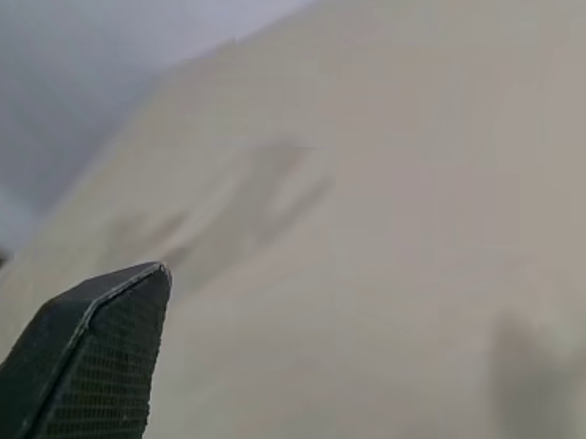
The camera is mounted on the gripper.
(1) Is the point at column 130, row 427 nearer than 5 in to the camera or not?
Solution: Yes.
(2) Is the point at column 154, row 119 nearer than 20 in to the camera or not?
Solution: No.
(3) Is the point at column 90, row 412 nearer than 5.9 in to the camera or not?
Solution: Yes.
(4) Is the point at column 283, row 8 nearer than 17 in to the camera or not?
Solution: No.
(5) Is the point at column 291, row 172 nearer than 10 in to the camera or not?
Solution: No.
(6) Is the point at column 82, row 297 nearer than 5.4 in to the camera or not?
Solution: Yes.
